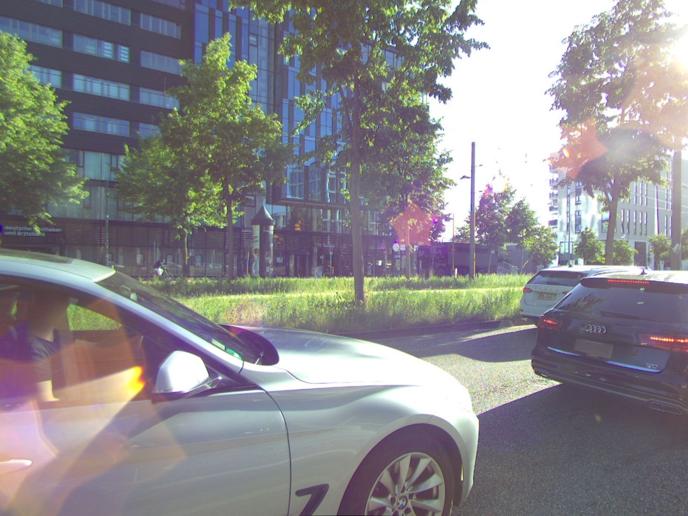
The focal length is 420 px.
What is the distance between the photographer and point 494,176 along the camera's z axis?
143 feet

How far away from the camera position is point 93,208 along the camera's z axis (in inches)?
1512

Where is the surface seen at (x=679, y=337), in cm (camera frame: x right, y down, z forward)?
(283, 65, 351)

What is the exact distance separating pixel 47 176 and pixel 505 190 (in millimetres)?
38347

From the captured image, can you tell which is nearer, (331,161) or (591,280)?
(591,280)

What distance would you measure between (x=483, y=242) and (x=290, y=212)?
1014 inches

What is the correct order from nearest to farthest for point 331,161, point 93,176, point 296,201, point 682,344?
point 682,344, point 331,161, point 93,176, point 296,201

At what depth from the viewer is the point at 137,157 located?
27.2 meters

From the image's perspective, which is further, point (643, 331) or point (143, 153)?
point (143, 153)

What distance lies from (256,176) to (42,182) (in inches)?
549

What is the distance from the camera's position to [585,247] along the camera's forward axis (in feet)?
172

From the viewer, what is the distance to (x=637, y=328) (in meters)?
3.76

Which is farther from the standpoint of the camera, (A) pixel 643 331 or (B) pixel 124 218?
(B) pixel 124 218

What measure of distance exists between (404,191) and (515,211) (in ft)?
30.4

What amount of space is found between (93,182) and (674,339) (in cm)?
4366

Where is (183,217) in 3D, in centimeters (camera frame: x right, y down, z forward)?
(-1000, -241, 2660)

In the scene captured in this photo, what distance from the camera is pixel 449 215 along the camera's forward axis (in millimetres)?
37737

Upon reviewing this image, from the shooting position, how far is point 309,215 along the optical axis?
48.7 metres

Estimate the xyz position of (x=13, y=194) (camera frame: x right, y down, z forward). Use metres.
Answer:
(-17.82, -3.29, 23.20)

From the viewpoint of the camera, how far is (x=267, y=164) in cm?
1932

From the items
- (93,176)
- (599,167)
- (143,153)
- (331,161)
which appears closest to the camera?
(331,161)

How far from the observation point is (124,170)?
26.7 m

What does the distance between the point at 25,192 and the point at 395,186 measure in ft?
66.6
